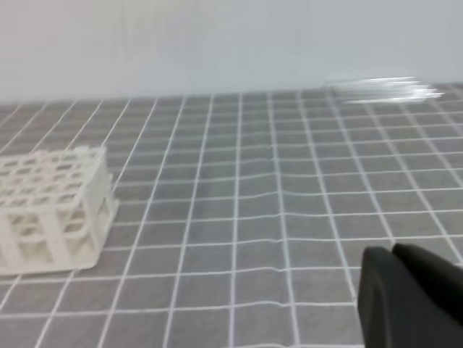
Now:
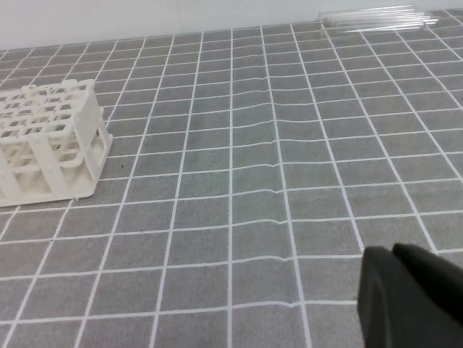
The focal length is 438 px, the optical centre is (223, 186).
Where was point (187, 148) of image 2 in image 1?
[192, 218]
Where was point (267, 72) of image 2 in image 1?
[274, 140]
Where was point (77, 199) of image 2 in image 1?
[78, 270]
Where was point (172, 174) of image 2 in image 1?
[175, 246]
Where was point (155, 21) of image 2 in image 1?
[166, 83]
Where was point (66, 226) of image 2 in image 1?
[66, 301]
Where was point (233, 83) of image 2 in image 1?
[240, 149]
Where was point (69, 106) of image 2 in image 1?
[80, 175]
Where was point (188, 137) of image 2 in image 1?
[193, 206]
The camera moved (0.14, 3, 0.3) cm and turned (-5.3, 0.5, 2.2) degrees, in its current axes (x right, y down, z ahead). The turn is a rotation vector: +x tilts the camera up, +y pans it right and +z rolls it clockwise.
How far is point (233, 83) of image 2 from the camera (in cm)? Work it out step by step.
In image 1: (240, 149)
Lens distortion: small
Corrected for the turn = (240, 149) rotated by (5.3, -0.5, -2.2) degrees = (234, 107)
Shift in y = 107 - 83 = 24 px
Pixels from centre = 107 - 186 = -79 px
Depth = (focal length · move down - pixels from centre · move ahead) / shift = (438 · 3 - (-79) · 0.3) / 24 = (1314 - (-23.7)) / 24 = 1337.7 / 24 = 55.7 cm
